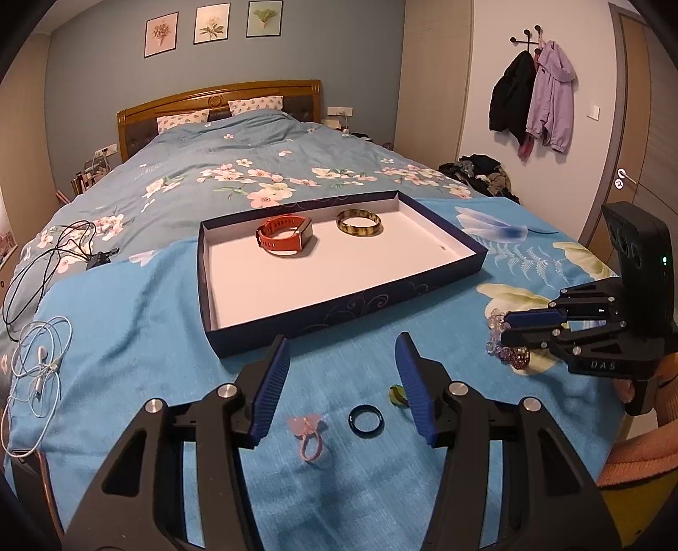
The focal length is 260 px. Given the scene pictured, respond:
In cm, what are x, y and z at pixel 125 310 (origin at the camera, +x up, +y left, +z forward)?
(-3.7, 21.7, 19.3)

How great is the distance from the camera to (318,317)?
0.656ft

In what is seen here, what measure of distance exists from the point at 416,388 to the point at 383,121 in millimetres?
2833

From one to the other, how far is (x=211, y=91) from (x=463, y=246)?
2.25m

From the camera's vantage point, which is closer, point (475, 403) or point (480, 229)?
point (475, 403)

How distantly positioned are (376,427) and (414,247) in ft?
0.76

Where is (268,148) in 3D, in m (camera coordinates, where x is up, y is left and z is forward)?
(0.641, 0.374, 1.193)

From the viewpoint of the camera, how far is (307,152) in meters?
1.10

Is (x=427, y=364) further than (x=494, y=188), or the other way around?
(x=494, y=188)

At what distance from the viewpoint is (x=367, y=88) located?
207.7 centimetres

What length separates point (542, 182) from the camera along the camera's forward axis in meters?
1.23

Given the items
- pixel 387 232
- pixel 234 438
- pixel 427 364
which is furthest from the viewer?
pixel 387 232

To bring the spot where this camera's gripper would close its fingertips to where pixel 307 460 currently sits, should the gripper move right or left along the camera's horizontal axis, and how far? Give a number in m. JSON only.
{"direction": "left", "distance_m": 0.020}

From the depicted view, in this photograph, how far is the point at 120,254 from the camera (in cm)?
39.0

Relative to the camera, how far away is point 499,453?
0.12 meters

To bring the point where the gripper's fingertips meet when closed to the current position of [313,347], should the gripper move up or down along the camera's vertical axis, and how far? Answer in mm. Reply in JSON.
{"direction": "down", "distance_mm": 23}

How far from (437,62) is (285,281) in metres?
2.46

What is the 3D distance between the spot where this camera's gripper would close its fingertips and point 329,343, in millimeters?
75

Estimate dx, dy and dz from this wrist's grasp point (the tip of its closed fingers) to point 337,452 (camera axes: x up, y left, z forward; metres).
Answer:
(-0.074, 0.002, 0.002)

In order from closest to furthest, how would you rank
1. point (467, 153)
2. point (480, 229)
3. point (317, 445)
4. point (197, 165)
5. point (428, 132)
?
1. point (317, 445)
2. point (480, 229)
3. point (197, 165)
4. point (467, 153)
5. point (428, 132)

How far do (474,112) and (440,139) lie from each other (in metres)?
0.45

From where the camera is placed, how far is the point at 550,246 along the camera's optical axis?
369mm

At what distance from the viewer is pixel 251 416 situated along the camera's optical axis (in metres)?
0.07

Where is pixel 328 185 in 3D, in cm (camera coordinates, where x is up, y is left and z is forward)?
(24.3, 3.8, 69.7)

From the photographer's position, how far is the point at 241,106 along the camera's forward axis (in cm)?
160.7

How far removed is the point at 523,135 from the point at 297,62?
1.88 m

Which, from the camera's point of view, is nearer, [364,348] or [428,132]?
[364,348]
